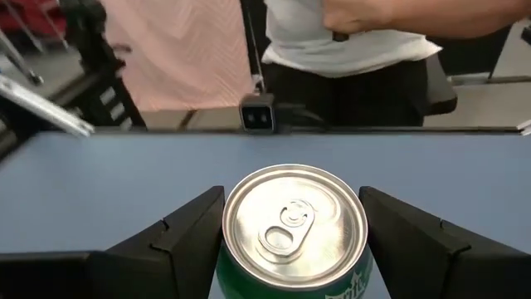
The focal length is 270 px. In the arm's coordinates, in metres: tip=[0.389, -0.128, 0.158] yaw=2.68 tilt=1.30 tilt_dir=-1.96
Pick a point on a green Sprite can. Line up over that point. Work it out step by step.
Green Sprite can: at (295, 256)
Spot straight below the gripper: (292, 198)
Gap right in the image ≈ 0.000 m
Gap up in the image ≈ -0.027 m
Image right, in the arm's axes = (cos(yaw), sin(yaw)) = (cos(2.68), sin(2.68)) = (-0.895, 0.445)
Image up, in the arm's axes = (-sin(yaw), cos(yaw)) = (-0.445, -0.895)
Move = gap right × image right + gap up × image up = 0.000 × (-0.895, 0.445) + (-0.027) × (-0.445, -0.895) = (0.012, 0.024) m
New position = tip + move = (0.389, -0.128) + (0.012, 0.024) = (0.401, -0.104) m
Distance to move = √(0.012² + 0.024²) = 0.027 m
Lined up before moving (within 0.02 m)? 0.027 ≥ 0.02, so no
